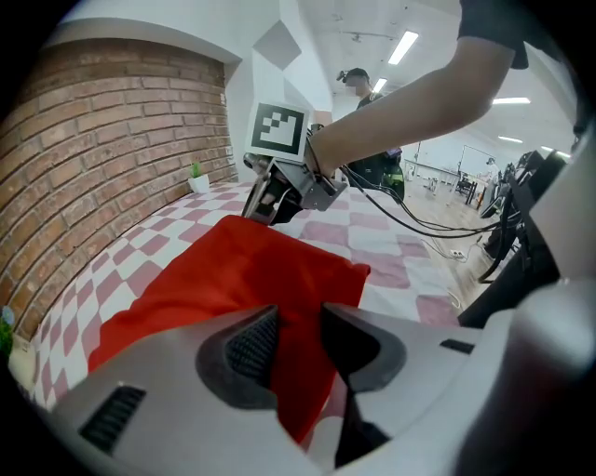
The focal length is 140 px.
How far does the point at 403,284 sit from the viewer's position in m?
0.153

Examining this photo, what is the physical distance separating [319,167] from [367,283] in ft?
0.506

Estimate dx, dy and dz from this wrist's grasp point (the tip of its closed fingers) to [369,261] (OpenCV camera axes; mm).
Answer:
(94, -18, 81)

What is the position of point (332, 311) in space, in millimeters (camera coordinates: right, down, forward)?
(21, 47, 81)

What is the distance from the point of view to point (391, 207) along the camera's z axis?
33.9 cm

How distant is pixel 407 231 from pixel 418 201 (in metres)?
3.326

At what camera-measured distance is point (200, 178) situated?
0.484 m

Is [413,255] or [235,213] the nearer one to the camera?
[413,255]

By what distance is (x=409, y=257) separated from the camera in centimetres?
19.2

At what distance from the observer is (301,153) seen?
13.7 cm

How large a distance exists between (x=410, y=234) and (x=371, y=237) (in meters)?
0.093

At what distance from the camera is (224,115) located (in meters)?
0.591

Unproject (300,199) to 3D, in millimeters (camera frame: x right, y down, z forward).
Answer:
(2, -53, 192)

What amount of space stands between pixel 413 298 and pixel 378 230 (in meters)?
0.149

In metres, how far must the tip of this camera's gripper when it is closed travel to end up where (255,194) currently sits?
0.135

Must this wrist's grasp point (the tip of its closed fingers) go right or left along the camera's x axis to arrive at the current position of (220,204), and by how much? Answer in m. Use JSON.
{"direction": "left", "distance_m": 0.243}

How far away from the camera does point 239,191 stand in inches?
18.70

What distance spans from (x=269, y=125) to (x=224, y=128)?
81.2cm

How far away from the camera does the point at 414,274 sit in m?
0.164

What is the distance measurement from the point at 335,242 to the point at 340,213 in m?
0.110

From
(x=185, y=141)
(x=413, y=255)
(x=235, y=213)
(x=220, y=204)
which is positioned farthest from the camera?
(x=185, y=141)

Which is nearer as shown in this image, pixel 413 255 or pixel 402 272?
pixel 402 272

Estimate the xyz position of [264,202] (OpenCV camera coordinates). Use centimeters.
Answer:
(-4.2, -4.2, 16.5)

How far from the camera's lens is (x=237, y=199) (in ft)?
1.350

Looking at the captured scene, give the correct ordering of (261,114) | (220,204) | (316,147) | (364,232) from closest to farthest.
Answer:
(261,114), (316,147), (364,232), (220,204)

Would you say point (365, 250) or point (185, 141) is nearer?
point (365, 250)

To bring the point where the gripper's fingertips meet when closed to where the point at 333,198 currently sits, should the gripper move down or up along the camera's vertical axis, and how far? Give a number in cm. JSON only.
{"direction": "up", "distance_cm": 11.1}
